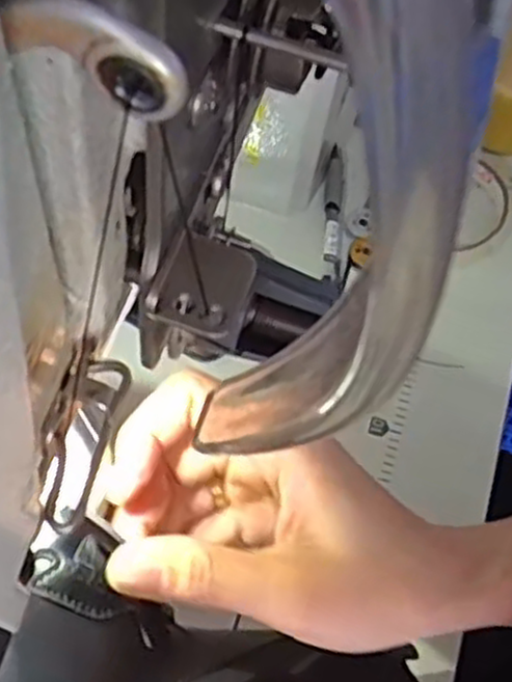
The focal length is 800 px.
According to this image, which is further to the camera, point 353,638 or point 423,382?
point 423,382

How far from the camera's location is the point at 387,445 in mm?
465

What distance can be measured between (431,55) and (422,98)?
32mm

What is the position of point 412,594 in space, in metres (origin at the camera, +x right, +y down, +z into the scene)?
(0.054, 0.086, 0.277)

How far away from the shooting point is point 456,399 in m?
0.48

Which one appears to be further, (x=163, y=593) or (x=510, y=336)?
(x=510, y=336)

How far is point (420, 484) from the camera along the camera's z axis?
45.9cm

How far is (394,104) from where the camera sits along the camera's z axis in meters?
0.51

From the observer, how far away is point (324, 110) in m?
0.45

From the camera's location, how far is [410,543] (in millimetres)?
279

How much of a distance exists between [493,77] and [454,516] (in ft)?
0.87

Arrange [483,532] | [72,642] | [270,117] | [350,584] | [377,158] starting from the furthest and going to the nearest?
[377,158] → [270,117] → [483,532] → [350,584] → [72,642]

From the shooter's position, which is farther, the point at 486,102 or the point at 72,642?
the point at 486,102

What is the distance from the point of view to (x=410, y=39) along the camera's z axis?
468 mm

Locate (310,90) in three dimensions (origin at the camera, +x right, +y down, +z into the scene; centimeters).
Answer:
(3.0, -14.0, 44.0)

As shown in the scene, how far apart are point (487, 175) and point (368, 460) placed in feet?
0.68

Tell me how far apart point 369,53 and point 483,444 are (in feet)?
0.80

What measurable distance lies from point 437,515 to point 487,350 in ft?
0.36

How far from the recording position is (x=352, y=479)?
0.28 meters

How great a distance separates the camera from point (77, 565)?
0.830ft

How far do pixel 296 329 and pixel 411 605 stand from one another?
0.16 meters

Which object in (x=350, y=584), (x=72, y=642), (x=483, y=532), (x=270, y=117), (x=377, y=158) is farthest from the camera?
(x=377, y=158)

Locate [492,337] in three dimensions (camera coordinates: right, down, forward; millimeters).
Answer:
(148, -2, 502)
